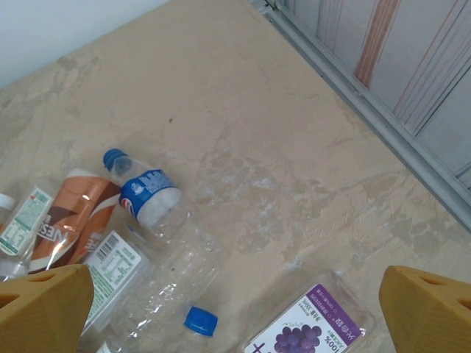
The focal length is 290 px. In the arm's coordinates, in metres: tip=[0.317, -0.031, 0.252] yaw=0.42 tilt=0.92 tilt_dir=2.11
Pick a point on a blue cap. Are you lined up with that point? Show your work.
Blue cap: at (200, 321)
Going straight down, the gripper lands at: (273, 302)
Error right in the image ≈ -0.068 m
Error up in the image ≈ -0.018 m
Image right, in the arm's axes = (cos(yaw), sin(yaw)) = (cos(0.42), sin(0.42)) = (0.913, 0.408)
Image up, in the arm's axes = (-sin(yaw), cos(yaw)) = (-0.408, 0.913)
Move = error right × image right + error up × image up = -0.068 × (0.913, 0.408) + (-0.018) × (-0.408, 0.913) = (-0.055, -0.044) m
Target = tip + move = (0.317, -0.031) + (-0.055, -0.044) = (0.262, -0.075) m
Distance to move = √((-0.055)² + (-0.044)²) = 0.070 m
Lined up (within 0.02 m)? 0.070 ≥ 0.02, so no
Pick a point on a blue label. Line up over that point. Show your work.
Blue label: at (141, 187)
Going straight down, the gripper lands at: (273, 302)
Error right in the image ≈ -0.142 m
Error up in the image ≈ 0.120 m
Image right, in the arm's axes = (cos(yaw), sin(yaw)) = (cos(0.42), sin(0.42)) = (0.913, 0.408)
Image up, in the arm's axes = (-sin(yaw), cos(yaw)) = (-0.408, 0.913)
Move = error right × image right + error up × image up = -0.142 × (0.913, 0.408) + 0.120 × (-0.408, 0.913) = (-0.179, 0.052) m
Target = tip + move = (0.317, -0.031) + (-0.179, 0.052) = (0.138, 0.021) m
Distance to move = √((-0.179)² + 0.052²) = 0.186 m
Lined up before the move (within 0.02 m)? 0.186 ≥ 0.02, so no
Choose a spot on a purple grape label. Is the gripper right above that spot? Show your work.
Purple grape label: at (319, 297)
Going straight down, the gripper lands at: (273, 302)
Error right in the image ≈ 0.044 m
Error up in the image ≈ 0.003 m
Image right, in the arm's axes = (cos(yaw), sin(yaw)) = (cos(0.42), sin(0.42)) = (0.913, 0.408)
Image up, in the arm's axes = (-sin(yaw), cos(yaw)) = (-0.408, 0.913)
Move = error right × image right + error up × image up = 0.044 × (0.913, 0.408) + 0.003 × (-0.408, 0.913) = (0.039, 0.021) m
Target = tip + move = (0.317, -0.031) + (0.039, 0.021) = (0.356, -0.010) m
Distance to move = √(0.039² + 0.021²) = 0.044 m
Lined up (within 0.02 m)? 0.044 ≥ 0.02, so no
